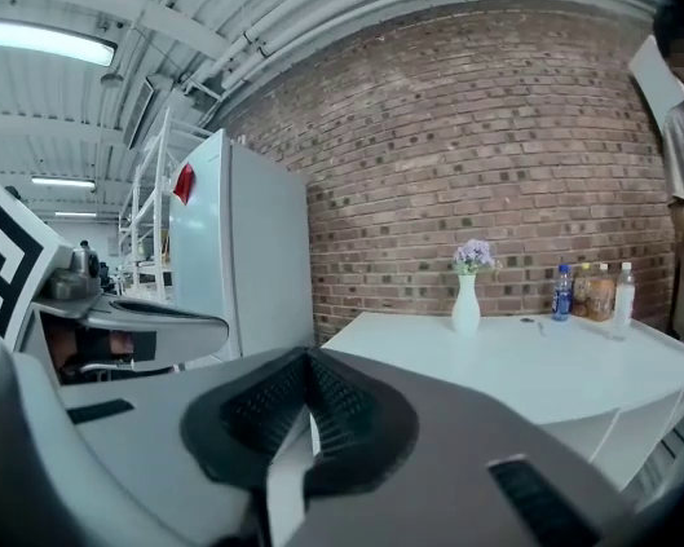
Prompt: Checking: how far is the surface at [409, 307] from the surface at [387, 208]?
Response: 470 mm

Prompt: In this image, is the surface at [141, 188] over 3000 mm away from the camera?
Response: No

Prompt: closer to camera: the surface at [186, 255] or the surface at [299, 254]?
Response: The surface at [186, 255]

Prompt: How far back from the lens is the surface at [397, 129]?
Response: 808 mm

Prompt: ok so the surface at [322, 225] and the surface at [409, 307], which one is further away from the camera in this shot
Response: The surface at [322, 225]

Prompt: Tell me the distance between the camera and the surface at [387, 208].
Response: 895 mm

